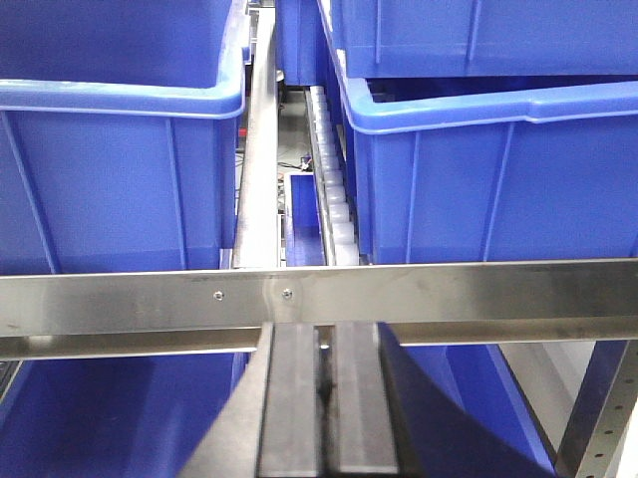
Input: What's the 3D distance pixel [251, 438] to pixel [211, 52], in m?
Output: Just about 0.600 m.
Input: How far do you reckon pixel [491, 158] is from pixel [331, 218], in m?
Output: Roughly 0.213 m in a straight line.
Input: How far is pixel [384, 182] from where the picture was taken, in m?
Output: I'd say 0.374 m.
